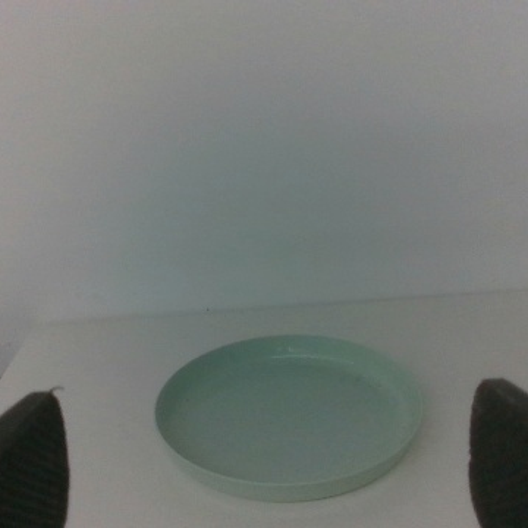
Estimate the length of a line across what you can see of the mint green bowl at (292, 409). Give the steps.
True span ≈ 18.1 cm
Opposite edges: (156, 418), (420, 418)
Apparent span = 420 − 156 = 264 px
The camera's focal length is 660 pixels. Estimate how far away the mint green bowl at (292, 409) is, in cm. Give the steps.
Depth = focal length × true span / apparent span = 660 × 18.1 / 264 = 45.3 cm
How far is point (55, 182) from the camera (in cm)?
60.0
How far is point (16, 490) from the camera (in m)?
0.095
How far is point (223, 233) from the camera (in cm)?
62.5
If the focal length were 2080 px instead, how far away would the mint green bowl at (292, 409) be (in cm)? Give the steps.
Depth = focal length × true span / apparent span = 2080 × 18.1 / 264 = 142.6 cm
